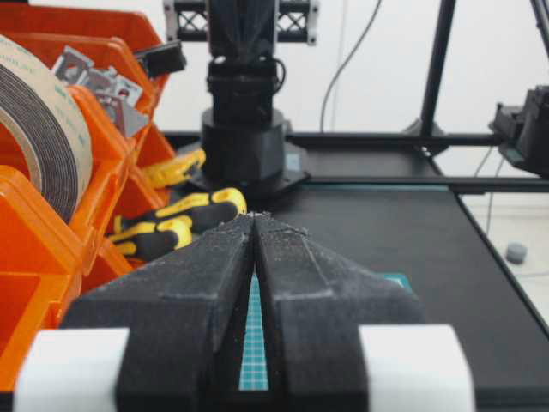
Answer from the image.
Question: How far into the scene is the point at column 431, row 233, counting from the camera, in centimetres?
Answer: The point at column 431, row 233 is at a depth of 71.8 cm.

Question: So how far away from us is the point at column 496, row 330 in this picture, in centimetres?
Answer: The estimated depth of the point at column 496, row 330 from the camera is 55.4 cm.

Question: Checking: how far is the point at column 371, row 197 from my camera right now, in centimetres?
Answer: The range from the camera to the point at column 371, row 197 is 79.8 cm.

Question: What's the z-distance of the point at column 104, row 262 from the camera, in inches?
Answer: From where the picture was taken, the point at column 104, row 262 is about 13.3 in away.

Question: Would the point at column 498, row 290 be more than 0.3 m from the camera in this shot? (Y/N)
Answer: Y.

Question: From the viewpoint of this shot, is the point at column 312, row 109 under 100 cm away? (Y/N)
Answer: N.

